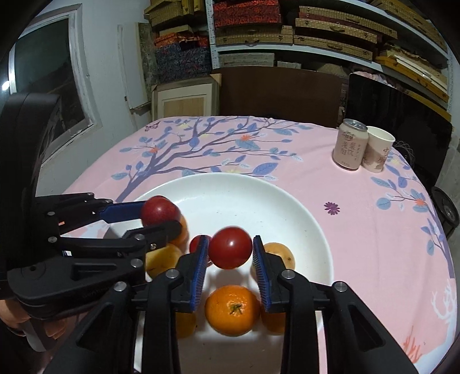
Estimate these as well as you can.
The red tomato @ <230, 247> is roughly 2.9 centimetres across.
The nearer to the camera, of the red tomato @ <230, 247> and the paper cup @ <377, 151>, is the red tomato.
